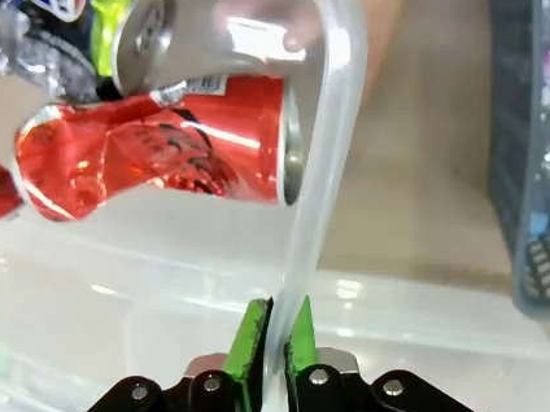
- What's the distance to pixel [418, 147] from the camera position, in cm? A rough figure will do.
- 33 centimetres
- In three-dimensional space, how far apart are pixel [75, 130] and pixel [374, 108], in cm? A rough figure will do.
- 21 centimetres
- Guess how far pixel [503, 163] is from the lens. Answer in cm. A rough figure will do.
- 27 centimetres
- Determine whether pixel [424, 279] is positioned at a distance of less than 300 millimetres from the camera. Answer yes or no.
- no
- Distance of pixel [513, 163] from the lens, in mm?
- 240 millimetres
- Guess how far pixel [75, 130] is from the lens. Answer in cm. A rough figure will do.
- 18 centimetres
